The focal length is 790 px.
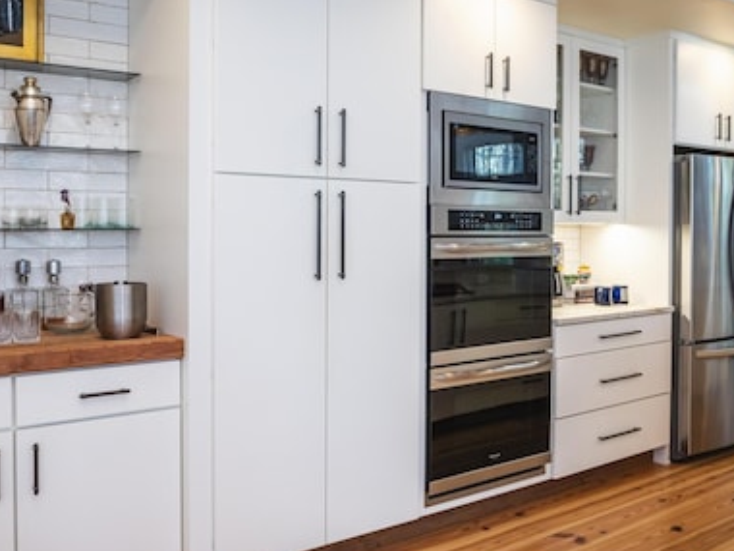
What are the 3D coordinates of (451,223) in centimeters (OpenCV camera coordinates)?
(35, -22, 328)

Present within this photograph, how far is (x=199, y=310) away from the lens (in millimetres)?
2616

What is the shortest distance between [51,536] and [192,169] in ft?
4.05

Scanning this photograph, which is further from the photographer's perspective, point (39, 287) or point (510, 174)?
point (510, 174)

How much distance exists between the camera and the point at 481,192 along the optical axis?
11.1 ft

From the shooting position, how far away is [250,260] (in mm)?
2718

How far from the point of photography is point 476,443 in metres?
3.39

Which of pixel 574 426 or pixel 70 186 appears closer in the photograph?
pixel 70 186

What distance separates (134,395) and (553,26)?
252 cm

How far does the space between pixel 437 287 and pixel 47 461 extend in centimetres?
161

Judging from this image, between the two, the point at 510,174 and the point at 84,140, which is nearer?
the point at 84,140

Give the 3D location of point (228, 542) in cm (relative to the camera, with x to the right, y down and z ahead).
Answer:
(-48, 92, 270)

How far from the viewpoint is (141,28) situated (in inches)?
114

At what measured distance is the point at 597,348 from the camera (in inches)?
154

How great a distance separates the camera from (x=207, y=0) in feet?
8.59

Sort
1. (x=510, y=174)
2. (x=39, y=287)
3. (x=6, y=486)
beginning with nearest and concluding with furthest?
1. (x=6, y=486)
2. (x=39, y=287)
3. (x=510, y=174)

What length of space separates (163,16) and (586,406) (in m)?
2.61

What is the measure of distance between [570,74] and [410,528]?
2483mm

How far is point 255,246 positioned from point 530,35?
173 centimetres

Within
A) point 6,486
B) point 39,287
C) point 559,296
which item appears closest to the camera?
point 6,486

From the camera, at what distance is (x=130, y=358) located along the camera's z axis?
2543mm

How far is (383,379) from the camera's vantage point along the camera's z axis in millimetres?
3087

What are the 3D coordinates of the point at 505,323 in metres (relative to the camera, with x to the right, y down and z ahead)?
(0.61, 0.21, 3.48)
